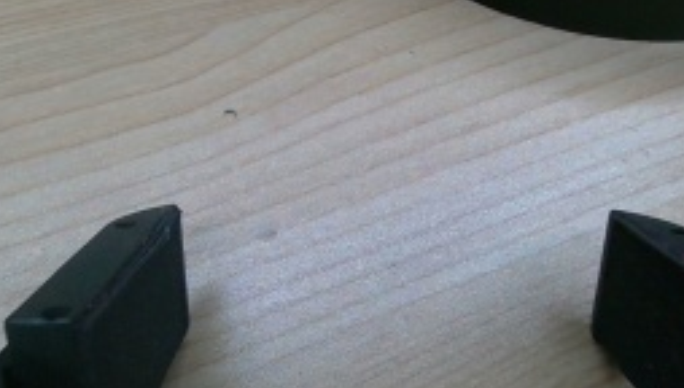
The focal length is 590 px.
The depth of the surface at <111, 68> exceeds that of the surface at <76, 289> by 2.8 in.
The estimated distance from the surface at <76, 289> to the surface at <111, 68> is 3.4 in.
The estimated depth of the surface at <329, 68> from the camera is 5.5 in.
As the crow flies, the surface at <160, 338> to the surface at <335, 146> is 2.4 in.
